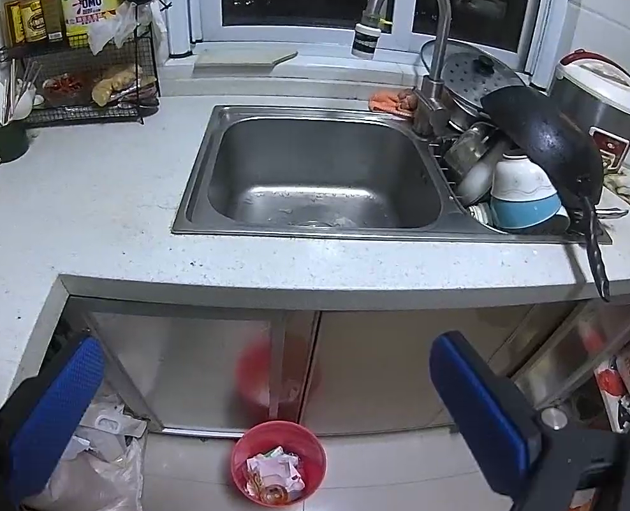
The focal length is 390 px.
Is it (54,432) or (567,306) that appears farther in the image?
(567,306)

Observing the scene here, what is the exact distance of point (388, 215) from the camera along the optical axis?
0.796m

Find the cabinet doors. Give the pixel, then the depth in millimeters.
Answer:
[201,360], 598 millimeters

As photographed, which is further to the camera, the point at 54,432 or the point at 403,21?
the point at 403,21

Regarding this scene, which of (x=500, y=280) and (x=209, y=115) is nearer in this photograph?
(x=500, y=280)

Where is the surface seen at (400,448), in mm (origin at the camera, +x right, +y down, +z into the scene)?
(249, 540, 971)

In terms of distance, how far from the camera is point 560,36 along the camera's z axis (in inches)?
27.77

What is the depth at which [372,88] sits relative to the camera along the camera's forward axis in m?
0.781

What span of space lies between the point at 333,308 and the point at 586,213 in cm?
39.4

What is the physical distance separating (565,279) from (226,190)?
23.46 inches

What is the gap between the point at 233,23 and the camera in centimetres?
75.1

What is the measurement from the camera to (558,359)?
0.722 m

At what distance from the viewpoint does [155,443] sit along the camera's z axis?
89.3cm

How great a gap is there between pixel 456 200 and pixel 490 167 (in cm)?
8.7

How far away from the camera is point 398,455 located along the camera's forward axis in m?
0.958

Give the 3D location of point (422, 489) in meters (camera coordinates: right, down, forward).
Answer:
(0.310, 0.641, 0.890)

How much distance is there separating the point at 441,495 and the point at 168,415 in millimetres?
754

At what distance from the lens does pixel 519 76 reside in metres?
0.828
